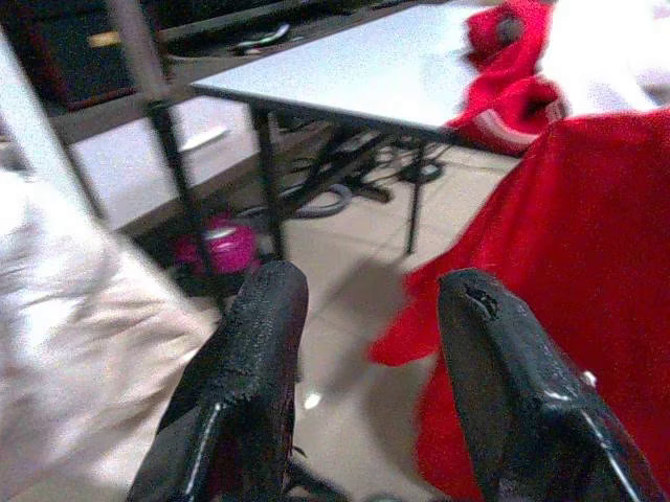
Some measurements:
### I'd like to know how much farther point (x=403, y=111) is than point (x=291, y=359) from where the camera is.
0.361 m.

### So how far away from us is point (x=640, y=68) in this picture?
0.341 m.

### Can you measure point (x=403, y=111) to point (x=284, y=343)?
0.403 m.

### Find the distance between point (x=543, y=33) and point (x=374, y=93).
0.177 m.

